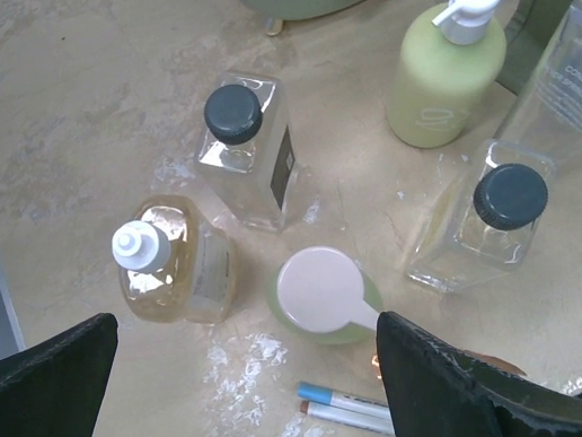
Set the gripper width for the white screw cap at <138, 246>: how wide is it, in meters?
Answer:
0.034 m
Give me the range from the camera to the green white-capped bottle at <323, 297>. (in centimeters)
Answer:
23.8 cm
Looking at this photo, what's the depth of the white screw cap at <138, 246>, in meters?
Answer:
0.250 m
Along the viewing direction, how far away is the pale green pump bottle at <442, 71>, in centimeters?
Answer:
31.9 cm
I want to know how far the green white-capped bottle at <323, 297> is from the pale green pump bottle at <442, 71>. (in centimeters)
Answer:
20.1 cm
